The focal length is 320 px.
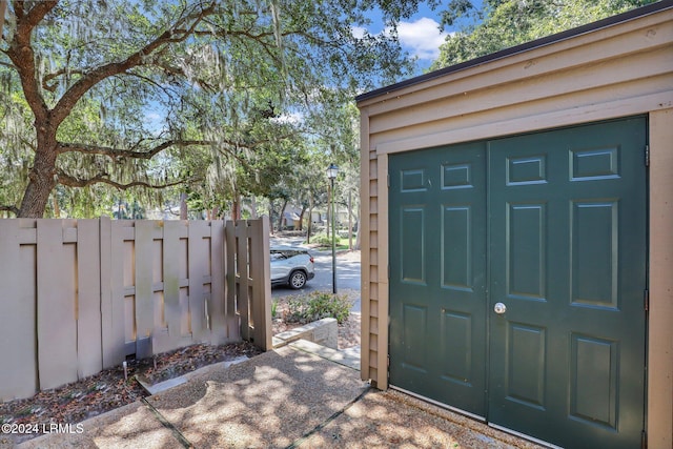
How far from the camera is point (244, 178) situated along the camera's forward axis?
8406 millimetres

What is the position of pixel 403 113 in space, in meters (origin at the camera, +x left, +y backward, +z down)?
(-0.55, -2.60, -0.91)

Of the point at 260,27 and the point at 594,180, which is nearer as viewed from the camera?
the point at 594,180

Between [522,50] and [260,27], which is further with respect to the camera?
[260,27]

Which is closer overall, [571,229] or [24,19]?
[571,229]

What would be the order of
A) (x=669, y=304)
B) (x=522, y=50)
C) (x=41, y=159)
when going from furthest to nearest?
(x=41, y=159) > (x=522, y=50) > (x=669, y=304)

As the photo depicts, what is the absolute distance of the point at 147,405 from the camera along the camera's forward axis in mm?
2369

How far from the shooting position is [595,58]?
180 cm

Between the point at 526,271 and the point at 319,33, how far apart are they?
188 inches

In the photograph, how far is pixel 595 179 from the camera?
1807 millimetres

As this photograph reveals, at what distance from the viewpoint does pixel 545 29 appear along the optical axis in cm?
761

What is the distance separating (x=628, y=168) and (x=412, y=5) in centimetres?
459

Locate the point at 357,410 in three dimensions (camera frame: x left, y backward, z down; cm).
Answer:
(-15, -236, 138)

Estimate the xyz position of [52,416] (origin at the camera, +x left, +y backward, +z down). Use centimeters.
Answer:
(197, -221, 133)

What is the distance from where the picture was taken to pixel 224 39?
16.0ft

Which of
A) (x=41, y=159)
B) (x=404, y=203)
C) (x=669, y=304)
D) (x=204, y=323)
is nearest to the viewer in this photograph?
(x=669, y=304)

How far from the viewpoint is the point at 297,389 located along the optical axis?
2.62 metres

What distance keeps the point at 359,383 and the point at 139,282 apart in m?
2.20

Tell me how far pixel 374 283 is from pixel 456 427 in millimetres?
1157

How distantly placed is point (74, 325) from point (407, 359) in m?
2.72

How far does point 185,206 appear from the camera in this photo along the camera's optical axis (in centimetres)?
1429

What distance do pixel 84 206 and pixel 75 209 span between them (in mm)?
237

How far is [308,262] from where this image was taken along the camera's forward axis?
873cm
